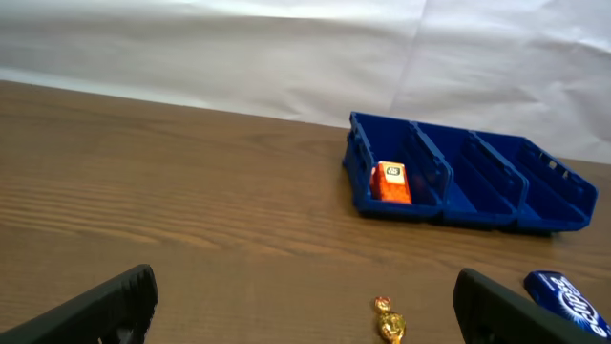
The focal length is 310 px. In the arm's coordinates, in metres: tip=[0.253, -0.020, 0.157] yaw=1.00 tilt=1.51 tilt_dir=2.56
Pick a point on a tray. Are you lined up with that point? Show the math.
Tray: at (458, 195)
Where the gripper would land if lowered straight down: below the image
Gap right in the image ≈ 0.250 m
Gap up in the image ≈ 0.336 m
Image right, in the arm's axes = (cos(yaw), sin(yaw)) = (cos(1.00), sin(1.00)) = (0.540, 0.841)
Image up, in the arm's axes = (-sin(yaw), cos(yaw)) = (-0.841, 0.540)
Move = gap right × image right + gap up × image up = 0.250 × (0.540, 0.841) + 0.336 × (-0.841, 0.540) = (-0.148, 0.392) m
Target = tip + move = (0.253, -0.020) + (-0.148, 0.392) = (0.105, 0.372) m
Distance to move = √((-0.148)² + 0.392²) = 0.419 m
Lined up (within 0.02 m)? 0.419 ≥ 0.02, so no
